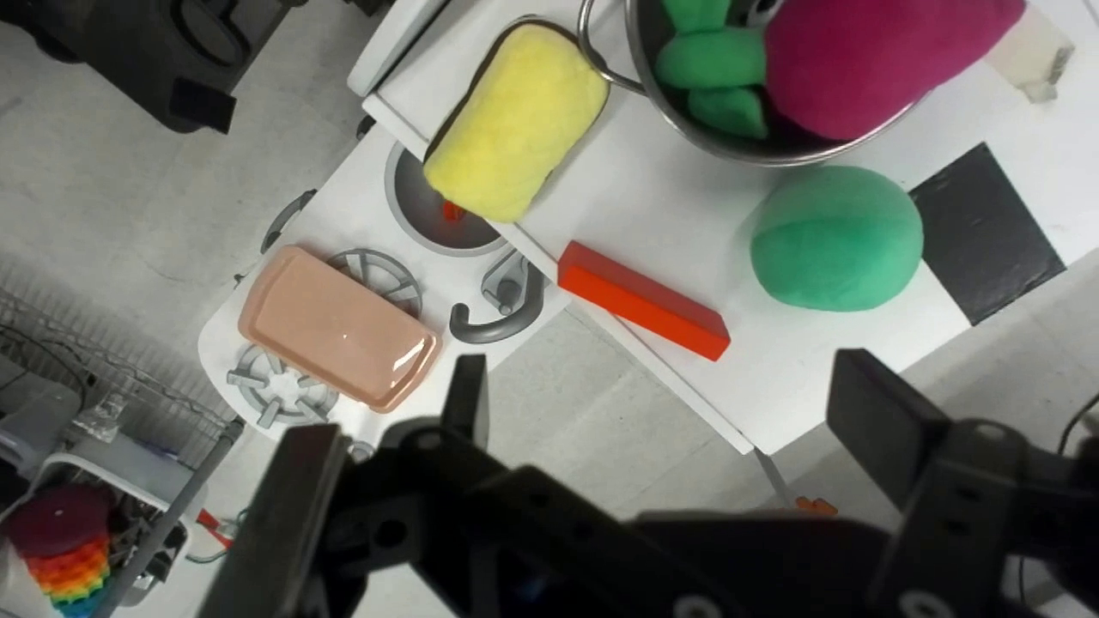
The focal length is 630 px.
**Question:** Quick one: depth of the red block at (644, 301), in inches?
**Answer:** 11.9 inches.

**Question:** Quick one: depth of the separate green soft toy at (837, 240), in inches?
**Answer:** 10.0 inches.

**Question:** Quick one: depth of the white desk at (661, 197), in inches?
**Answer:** 12.1 inches.

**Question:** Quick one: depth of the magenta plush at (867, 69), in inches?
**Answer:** 8.1 inches.

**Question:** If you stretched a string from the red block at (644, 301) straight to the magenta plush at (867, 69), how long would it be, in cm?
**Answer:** 13.5 centimetres.

